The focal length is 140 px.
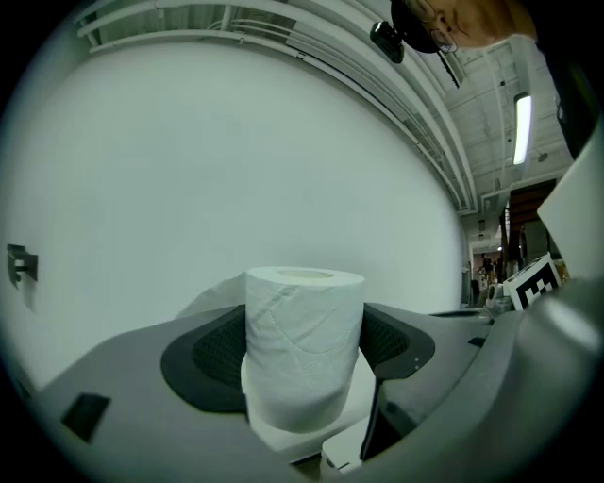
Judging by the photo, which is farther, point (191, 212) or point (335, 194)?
point (335, 194)

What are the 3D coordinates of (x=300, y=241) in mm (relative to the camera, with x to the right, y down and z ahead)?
(-7, 4, 455)

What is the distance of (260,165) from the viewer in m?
0.426

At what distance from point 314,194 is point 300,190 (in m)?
0.057

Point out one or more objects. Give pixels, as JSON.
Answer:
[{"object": "white toilet paper roll", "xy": [305, 344]}]

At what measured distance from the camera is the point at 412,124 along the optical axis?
104.0 centimetres

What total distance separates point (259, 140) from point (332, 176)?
1.046 feet

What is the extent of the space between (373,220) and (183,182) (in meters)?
0.749

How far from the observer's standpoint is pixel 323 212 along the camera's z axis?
51.0 cm

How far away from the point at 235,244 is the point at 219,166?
0.245 meters

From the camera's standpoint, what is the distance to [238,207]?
0.381m

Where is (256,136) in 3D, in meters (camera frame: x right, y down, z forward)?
(-0.165, -0.370, 0.429)

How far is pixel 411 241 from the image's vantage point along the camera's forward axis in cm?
81.8

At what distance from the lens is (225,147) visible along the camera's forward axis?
0.378m

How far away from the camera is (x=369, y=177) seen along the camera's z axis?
681mm

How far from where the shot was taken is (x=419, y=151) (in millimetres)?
1328

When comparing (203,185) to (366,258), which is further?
(366,258)

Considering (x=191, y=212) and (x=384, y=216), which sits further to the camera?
(x=384, y=216)
